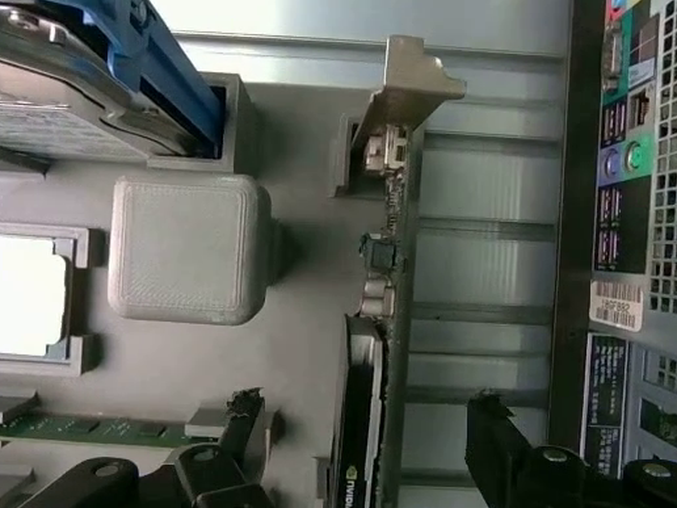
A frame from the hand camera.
The straight-line distance between the surface at (269, 361) and the surface at (270, 381) is 0.9 cm.
Looking through the camera, the surface at (633, 435) is about 22.3 cm away.
The distance between the lens and the surface at (113, 381) is 23.5 cm.
Out of the surface at (270, 381) and the surface at (49, 47), the one further from the camera is the surface at (270, 381).
